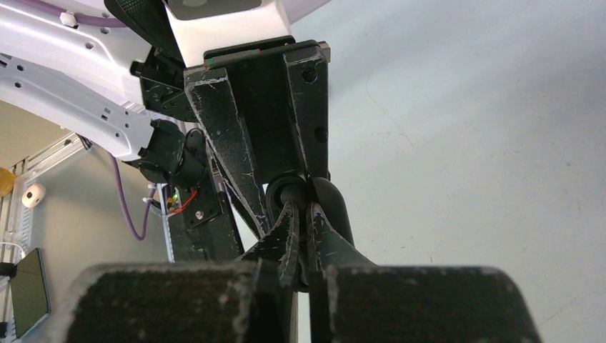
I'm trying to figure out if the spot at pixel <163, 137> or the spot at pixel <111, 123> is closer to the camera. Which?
the spot at pixel <111, 123>
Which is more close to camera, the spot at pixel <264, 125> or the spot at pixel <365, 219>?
the spot at pixel <264, 125>
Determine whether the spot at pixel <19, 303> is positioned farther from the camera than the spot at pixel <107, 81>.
yes
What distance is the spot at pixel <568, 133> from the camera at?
404 millimeters
